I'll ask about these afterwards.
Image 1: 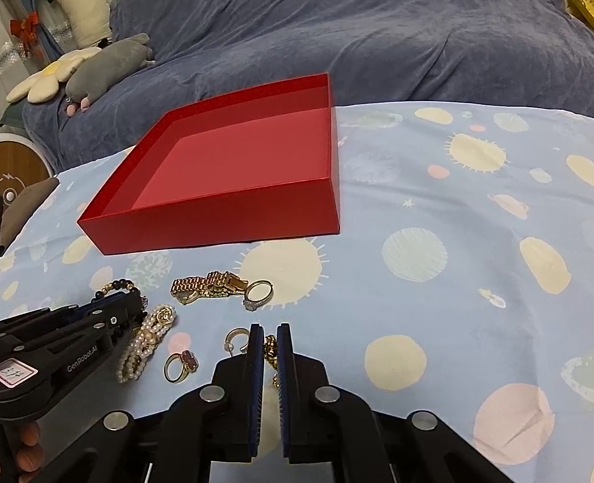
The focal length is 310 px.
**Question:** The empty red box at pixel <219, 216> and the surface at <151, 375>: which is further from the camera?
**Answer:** empty red box at pixel <219, 216>

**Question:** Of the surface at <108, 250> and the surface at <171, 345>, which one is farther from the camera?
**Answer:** surface at <108, 250>

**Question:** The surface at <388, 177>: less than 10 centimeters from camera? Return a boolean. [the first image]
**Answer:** False

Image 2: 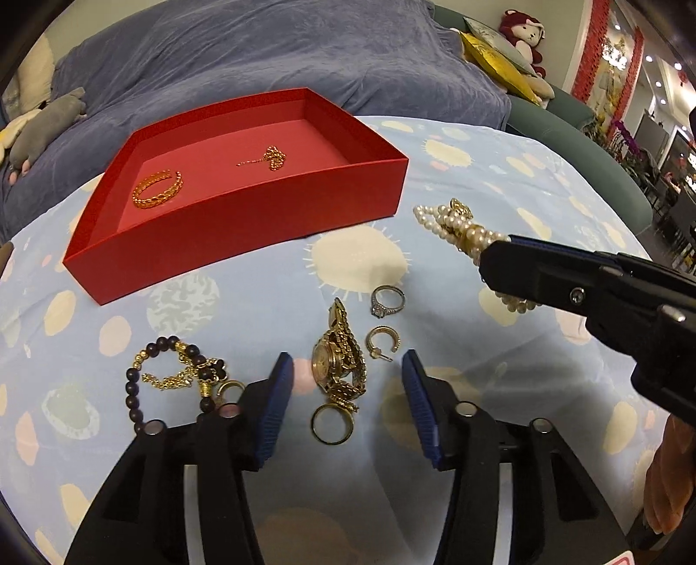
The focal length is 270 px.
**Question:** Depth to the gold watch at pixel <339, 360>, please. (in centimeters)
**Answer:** 12.7

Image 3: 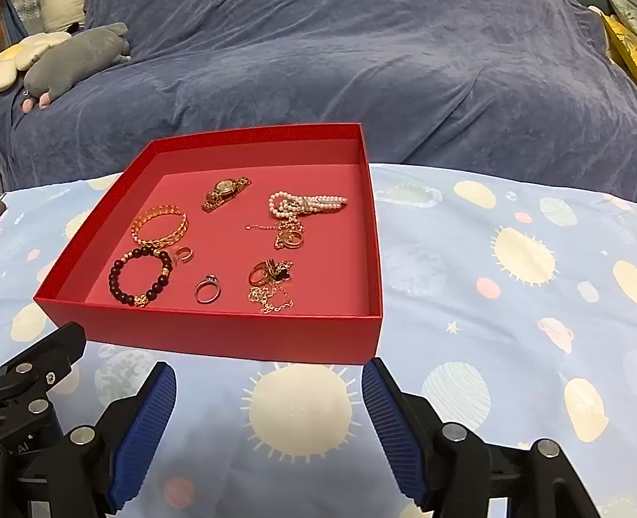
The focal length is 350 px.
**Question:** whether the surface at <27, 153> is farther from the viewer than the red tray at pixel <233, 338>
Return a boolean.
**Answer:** True

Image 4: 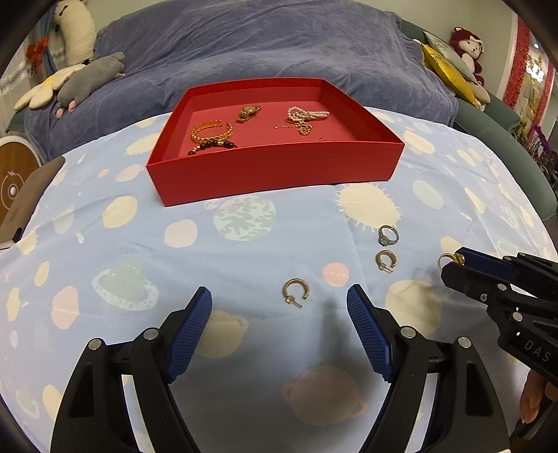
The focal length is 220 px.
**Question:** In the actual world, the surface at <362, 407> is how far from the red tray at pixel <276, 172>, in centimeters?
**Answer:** 19.0

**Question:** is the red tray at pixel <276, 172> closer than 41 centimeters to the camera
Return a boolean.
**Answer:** True

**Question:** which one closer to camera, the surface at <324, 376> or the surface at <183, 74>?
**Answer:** surface at <324, 376>

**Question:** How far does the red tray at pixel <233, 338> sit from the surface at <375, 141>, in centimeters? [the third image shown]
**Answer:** 64.8

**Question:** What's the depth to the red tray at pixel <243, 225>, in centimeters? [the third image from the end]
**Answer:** 15.1

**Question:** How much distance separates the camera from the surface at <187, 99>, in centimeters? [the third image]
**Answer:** 73.3

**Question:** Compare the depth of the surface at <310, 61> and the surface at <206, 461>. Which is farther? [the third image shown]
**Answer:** surface at <310, 61>

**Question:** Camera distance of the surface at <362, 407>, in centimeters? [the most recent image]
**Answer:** 9.5

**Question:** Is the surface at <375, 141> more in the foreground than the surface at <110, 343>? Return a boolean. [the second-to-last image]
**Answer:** False

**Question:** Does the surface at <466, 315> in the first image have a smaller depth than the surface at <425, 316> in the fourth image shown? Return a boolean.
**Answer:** False

